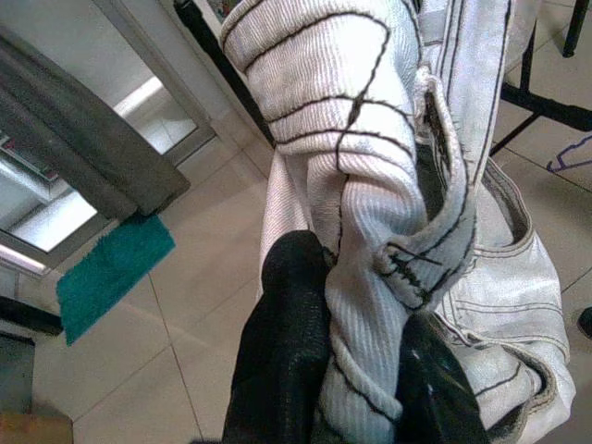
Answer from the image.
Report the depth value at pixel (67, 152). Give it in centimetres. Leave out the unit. 108.4
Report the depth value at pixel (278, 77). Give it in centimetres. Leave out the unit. 7.2
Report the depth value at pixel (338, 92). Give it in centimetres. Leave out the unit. 6.3
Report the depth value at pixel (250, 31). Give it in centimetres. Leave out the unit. 7.3
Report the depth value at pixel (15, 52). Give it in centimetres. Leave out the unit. 91.7
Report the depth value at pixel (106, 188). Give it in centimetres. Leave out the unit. 120.5
